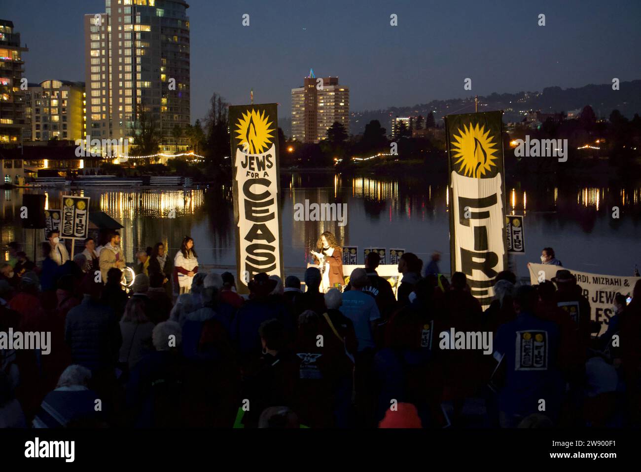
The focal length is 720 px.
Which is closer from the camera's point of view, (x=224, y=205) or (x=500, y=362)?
(x=500, y=362)

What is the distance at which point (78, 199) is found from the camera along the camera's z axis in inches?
550

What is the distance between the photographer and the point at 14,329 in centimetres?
632

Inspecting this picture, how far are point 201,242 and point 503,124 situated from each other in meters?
21.6

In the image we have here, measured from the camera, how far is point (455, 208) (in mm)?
11453

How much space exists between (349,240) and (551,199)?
35.6 meters

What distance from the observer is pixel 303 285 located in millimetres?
16078

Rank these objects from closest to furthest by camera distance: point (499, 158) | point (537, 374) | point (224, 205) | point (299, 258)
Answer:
point (537, 374) < point (499, 158) < point (299, 258) < point (224, 205)

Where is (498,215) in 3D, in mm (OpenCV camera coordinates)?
(2790, -329, 11227)

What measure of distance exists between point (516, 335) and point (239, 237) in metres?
7.08

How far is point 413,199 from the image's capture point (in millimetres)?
67625

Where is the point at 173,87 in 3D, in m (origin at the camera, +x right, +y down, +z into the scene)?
(-3.81, -3.84, 18.53)

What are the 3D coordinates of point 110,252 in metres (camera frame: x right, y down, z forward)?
(-3.65, 0.28, 12.40)

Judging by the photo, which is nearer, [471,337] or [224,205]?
[471,337]

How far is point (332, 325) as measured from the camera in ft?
18.1

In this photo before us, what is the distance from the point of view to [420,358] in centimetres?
557

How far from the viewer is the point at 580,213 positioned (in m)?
50.2

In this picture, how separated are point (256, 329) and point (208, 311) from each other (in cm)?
43

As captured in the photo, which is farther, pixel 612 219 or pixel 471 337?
pixel 612 219

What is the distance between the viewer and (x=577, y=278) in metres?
10.1

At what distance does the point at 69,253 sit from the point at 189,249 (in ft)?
22.5
